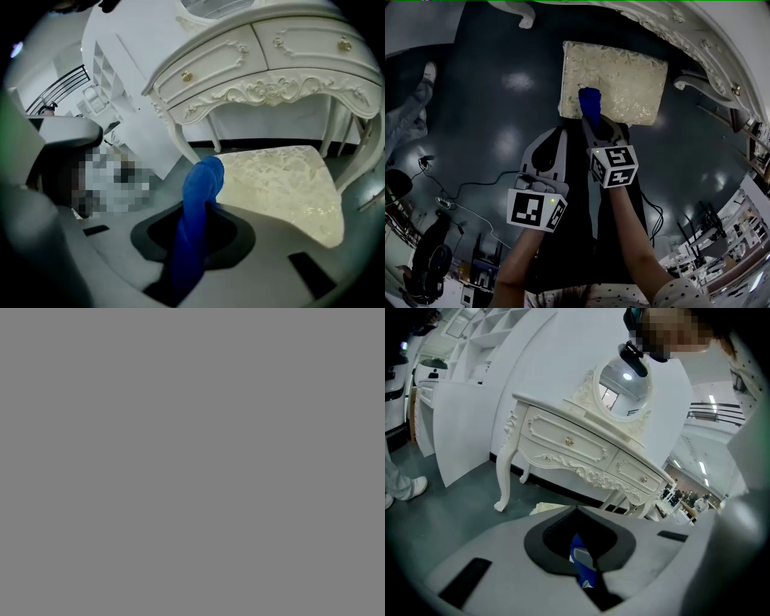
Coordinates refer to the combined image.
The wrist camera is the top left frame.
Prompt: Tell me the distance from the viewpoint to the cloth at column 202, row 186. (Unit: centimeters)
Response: 9.3 centimeters or so.

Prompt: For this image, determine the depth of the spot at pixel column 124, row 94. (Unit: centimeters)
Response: 103.9 centimeters or so.

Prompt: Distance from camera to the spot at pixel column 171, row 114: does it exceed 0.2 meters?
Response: Yes

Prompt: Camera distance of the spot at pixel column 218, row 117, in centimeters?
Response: Approximately 73.7 centimeters.

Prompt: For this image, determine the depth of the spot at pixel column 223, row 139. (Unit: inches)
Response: About 34.9 inches from the camera.

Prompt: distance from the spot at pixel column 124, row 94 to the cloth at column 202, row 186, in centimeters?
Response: Around 175.0 centimeters.

